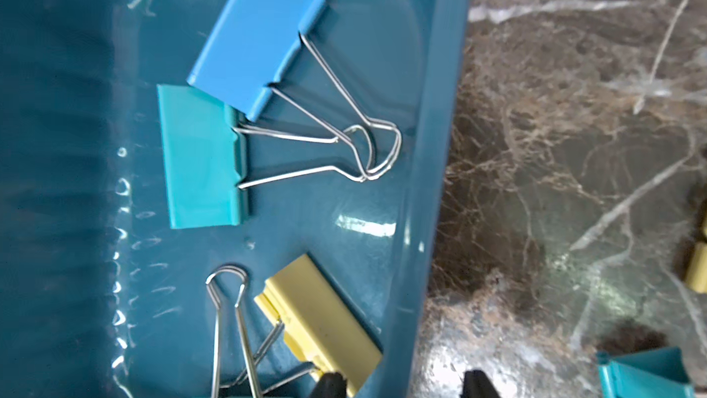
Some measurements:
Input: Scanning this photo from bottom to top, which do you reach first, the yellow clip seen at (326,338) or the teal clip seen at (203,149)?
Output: the yellow clip
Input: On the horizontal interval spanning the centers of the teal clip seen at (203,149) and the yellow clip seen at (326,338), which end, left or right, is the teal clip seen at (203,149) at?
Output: left
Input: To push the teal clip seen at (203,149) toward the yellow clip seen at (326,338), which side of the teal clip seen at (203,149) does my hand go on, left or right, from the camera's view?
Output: left
